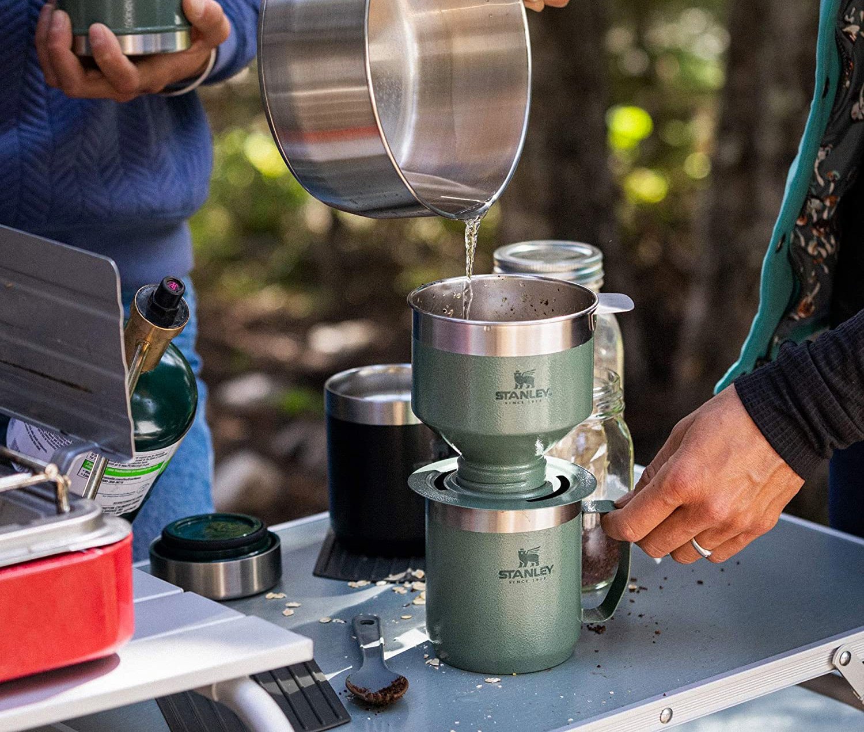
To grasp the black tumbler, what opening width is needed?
3.1 inches
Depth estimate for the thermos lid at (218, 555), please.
42.3 inches
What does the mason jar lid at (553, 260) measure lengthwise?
2.8 inches
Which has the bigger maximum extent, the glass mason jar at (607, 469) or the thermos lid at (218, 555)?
the glass mason jar
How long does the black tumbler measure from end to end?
4.7 inches
